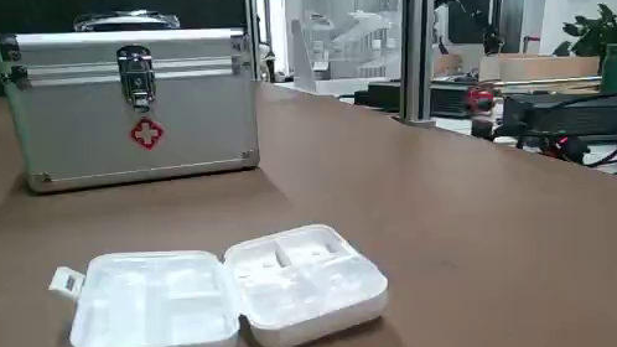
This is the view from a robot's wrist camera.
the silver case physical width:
24.5 centimetres.
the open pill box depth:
26.4 centimetres.
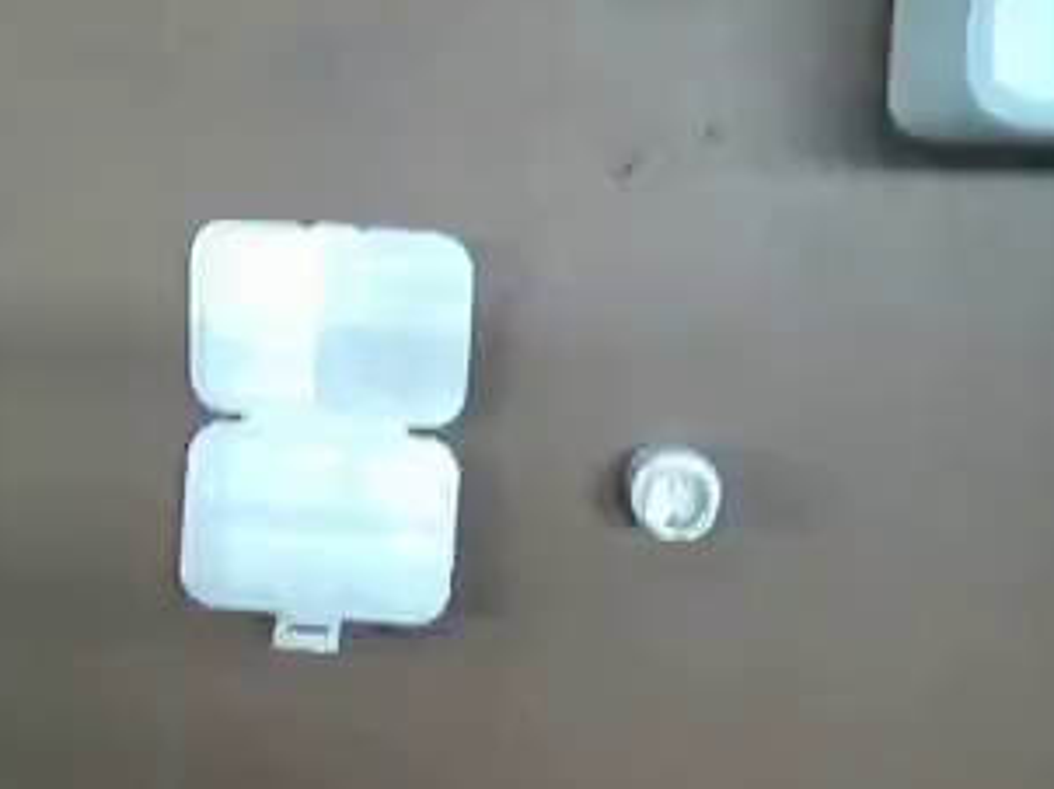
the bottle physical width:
3.8 centimetres.
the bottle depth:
50.7 centimetres.
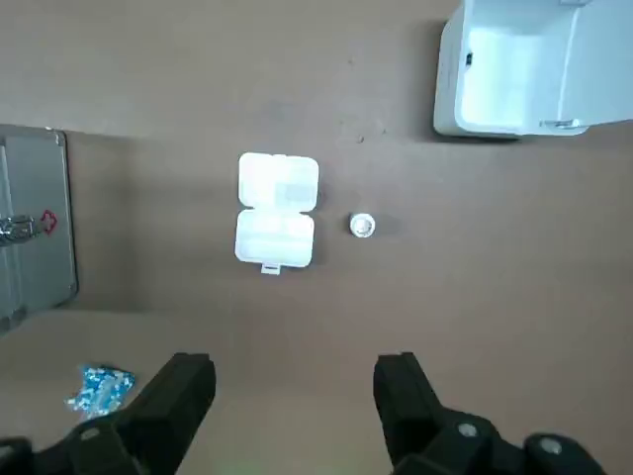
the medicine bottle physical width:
3.5 centimetres.
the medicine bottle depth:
52.1 centimetres.
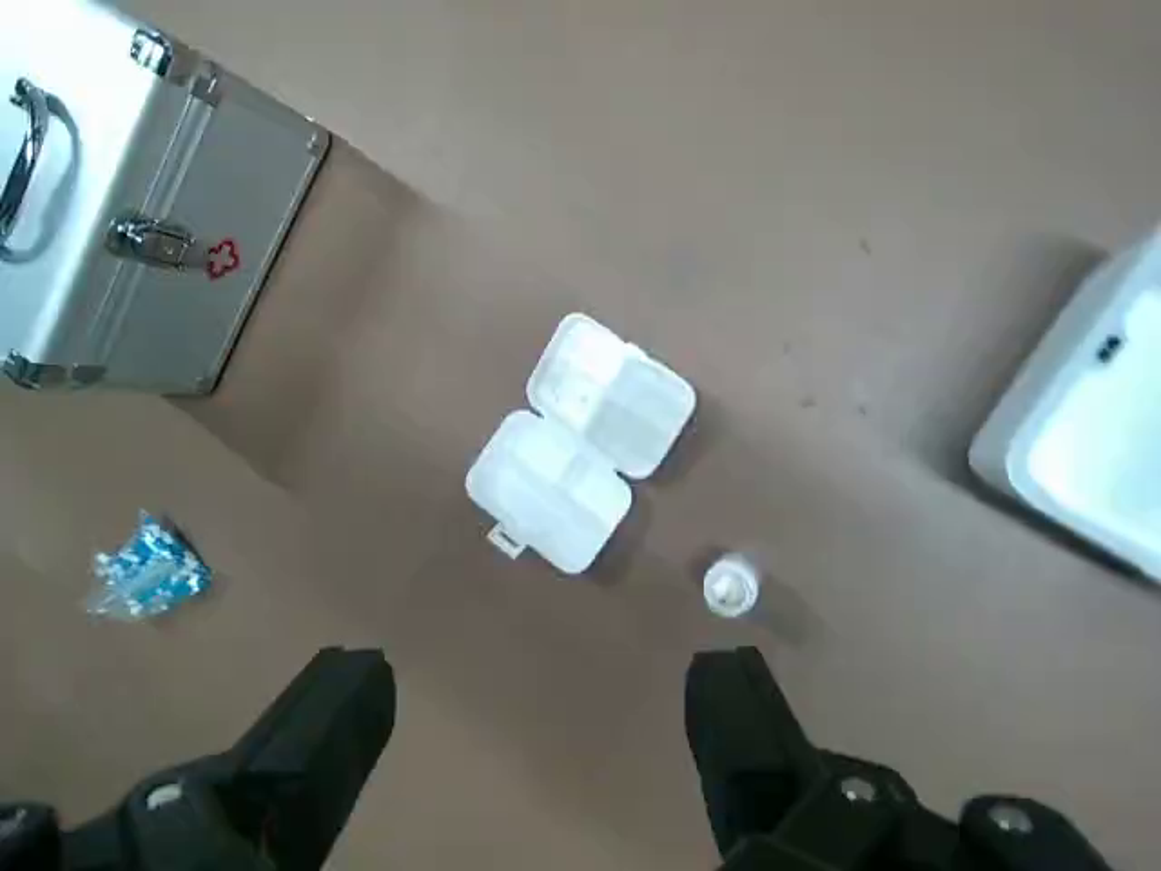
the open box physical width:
9.8 centimetres.
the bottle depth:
42.7 centimetres.
